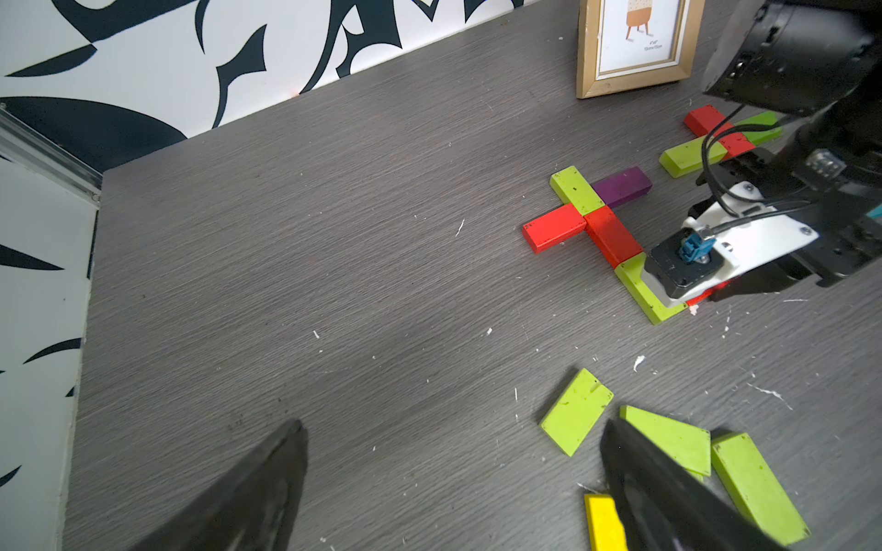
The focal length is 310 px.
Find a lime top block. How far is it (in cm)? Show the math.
Location: (574, 191)
Edge pixels: (558, 172), (592, 211)
Span in pixels = √((592 − 558)² + (211 − 172)²) = 52 px
True span ≈ 5.8 cm
Distance from the camera = focal length × true span / span in pixels = 310 × 5.8 / 52 = 34.6 cm
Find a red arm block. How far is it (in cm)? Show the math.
Location: (553, 233)
Edge pixels: (527, 241), (580, 214)
Span in pixels = √((580 − 527)² + (241 − 214)²) = 59 px
True span ≈ 6.3 cm
Distance from the camera = focal length × true span / span in pixels = 310 × 6.3 / 59 = 33.1 cm
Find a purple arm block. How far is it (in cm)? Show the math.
Location: (623, 186)
Edge pixels: (600, 197), (647, 177)
Span in pixels = √((647 − 600)² + (197 − 177)²) = 51 px
True span ≈ 5.6 cm
Distance from the camera = focal length × true span / span in pixels = 310 × 5.6 / 51 = 34.0 cm
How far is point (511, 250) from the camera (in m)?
0.33
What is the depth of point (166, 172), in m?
0.46
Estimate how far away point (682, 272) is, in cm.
19.6
